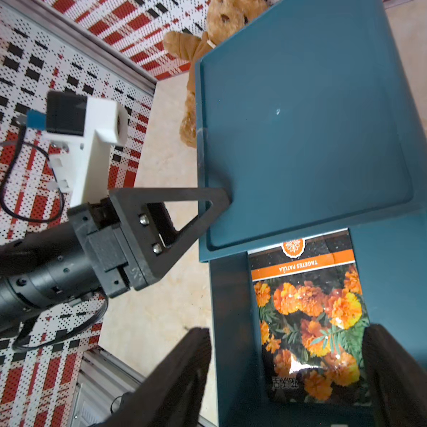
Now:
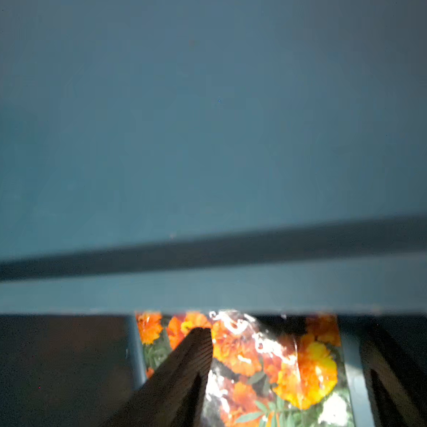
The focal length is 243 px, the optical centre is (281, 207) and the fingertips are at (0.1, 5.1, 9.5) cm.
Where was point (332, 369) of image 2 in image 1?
[358, 307]
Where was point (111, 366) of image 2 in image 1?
[239, 322]
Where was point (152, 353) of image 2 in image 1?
[264, 311]
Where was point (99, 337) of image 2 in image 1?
[236, 306]
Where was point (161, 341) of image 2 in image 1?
[269, 304]
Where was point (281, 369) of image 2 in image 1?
[333, 308]
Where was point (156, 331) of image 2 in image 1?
[267, 299]
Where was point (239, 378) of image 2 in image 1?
[312, 318]
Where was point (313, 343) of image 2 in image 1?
[348, 293]
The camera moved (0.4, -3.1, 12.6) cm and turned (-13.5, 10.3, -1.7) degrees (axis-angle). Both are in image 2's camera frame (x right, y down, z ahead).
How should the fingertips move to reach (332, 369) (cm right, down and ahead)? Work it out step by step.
Match in image 1: (358, 307)
Lens distortion: small
Corrected for the turn = (358, 307) rotated by (13.5, -10.3, 1.7) degrees = (307, 244)
Shift in y = 244 − 369 = -125 px
Pixels from centre = 244 − 207 = 37 px
Depth = (focal length × move down − pixels from centre × move ahead) ÷ shift = (243 × (-3.1) − 37 × 12.6) ÷ (-125) = (-753.3 − 466.2) ÷ (-125) = -1219.5 ÷ (-125) = 9.8 cm
Right of the camera ≈ 2.0 cm
Down from the camera ≈ 6.1 cm
From the fingertips = (right, down, depth) − fingertips = (2.0, 6.1, 9.8) − (0.1, 5.1, 9.5) = (1.9, 1.0, 0.3) cm
Between the fingers? maybe
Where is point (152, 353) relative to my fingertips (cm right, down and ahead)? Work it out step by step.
Match in image 1: (264, 311)
Lens distortion: small
Corrected for the turn = (264, 311) rotated by (13.5, -10.3, 1.7) degrees = (219, 249)
Shift in y = 249 − 353 = -104 px
Pixels from centre = 249 − 207 = 42 px
Depth = (focal length × move down − pixels from centre × move ahead) ÷ shift = (243 × (-3.1) − 42 × 12.6) ÷ (-104) = (-753.3 − 529.2) ÷ (-104) = -1282.5 ÷ (-104) = 12.3 cm
Right of the camera ≈ -6.6 cm
Down from the camera ≈ 6.9 cm
From the fingertips = (right, down, depth) − fingertips = (-6.6, 6.9, 12.3) − (0.1, 5.1, 9.5) = (-6.7, 1.8, 2.8) cm
Between the fingers? no
